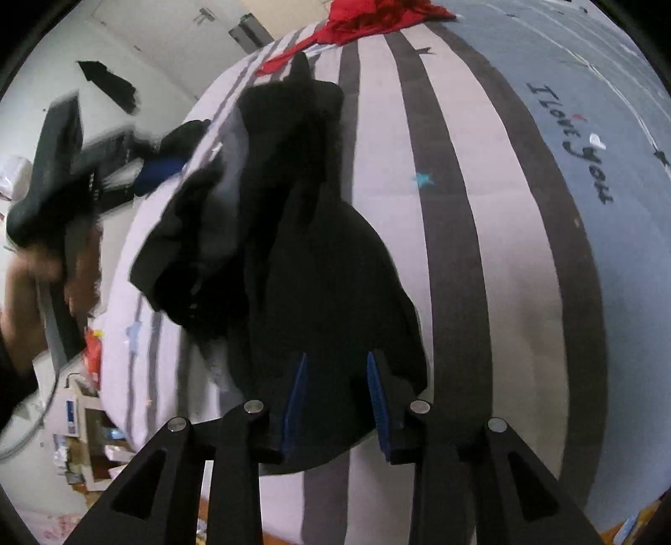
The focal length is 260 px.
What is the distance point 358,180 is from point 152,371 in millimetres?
369

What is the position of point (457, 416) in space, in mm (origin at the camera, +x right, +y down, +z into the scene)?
(80, 82, 141)

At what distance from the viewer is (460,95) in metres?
0.20

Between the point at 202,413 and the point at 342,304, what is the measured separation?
0.20 metres

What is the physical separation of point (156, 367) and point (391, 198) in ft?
1.20

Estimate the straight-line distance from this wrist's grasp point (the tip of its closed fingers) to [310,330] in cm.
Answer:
4.3

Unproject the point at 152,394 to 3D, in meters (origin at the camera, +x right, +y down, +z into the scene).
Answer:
(-0.270, 0.153, 0.287)

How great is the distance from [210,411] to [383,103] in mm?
400

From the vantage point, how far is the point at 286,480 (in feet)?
0.58

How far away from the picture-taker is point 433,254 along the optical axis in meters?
0.18

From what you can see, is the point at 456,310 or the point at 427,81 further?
the point at 427,81

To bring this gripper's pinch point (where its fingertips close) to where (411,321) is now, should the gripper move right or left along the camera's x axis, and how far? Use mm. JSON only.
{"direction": "right", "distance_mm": 50}

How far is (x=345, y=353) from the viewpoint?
6.18 inches

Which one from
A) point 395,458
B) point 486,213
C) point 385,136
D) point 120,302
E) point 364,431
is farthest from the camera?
point 120,302

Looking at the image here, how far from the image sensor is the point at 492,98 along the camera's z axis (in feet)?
0.61

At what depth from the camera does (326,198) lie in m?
0.21

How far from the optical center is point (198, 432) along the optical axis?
6.8cm

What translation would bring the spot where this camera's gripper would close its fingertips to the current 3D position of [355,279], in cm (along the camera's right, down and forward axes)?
(1.3, -4.4, 4.6)

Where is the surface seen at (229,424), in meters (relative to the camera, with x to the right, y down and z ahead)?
(-0.033, 0.042, 0.067)

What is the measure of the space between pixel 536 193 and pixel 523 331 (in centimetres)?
11.2

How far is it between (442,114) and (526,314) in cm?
21.4

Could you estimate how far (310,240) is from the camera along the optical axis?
0.621ft

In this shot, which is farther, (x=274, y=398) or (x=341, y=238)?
(x=341, y=238)

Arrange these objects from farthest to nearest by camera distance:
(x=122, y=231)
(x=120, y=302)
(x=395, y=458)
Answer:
(x=122, y=231)
(x=120, y=302)
(x=395, y=458)

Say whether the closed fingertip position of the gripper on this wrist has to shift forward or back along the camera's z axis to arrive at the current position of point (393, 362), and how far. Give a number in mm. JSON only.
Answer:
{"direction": "forward", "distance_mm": 24}

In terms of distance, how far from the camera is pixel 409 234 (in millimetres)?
189

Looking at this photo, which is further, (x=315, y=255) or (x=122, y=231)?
(x=122, y=231)
